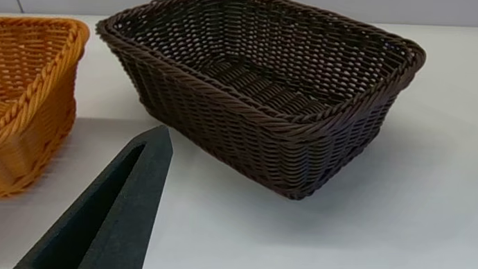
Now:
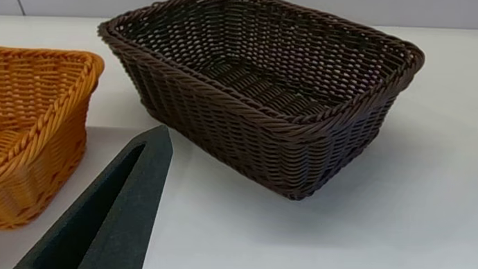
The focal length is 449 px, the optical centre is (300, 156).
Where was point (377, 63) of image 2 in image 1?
[378, 61]
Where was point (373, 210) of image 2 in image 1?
[373, 209]
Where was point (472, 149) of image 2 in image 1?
[473, 148]
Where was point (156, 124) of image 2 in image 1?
[155, 123]
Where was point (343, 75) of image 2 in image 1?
[343, 74]
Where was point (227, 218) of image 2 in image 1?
[226, 217]
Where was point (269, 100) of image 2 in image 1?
[269, 98]
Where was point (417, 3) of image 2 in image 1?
[418, 1]
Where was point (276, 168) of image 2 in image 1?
[275, 167]
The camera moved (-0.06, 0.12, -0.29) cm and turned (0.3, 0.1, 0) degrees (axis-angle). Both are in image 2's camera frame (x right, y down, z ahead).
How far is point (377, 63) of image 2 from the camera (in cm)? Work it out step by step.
In image 1: (378, 61)
Lens distortion: small
Without the rotation = (378, 61) rotated by (-0.3, -0.1, 0) degrees = (377, 63)
Disparity in x = 377 - 377 = 0 px, too small to triangulate
Depth ~ 44.6 cm
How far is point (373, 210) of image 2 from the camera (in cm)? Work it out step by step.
In image 1: (373, 209)
Lens distortion: small
Without the rotation = (373, 209) rotated by (-0.3, -0.1, 0) degrees = (372, 211)
Disparity in x = 372 - 373 = -1 px, too small to triangulate
Depth ~ 38.7 cm
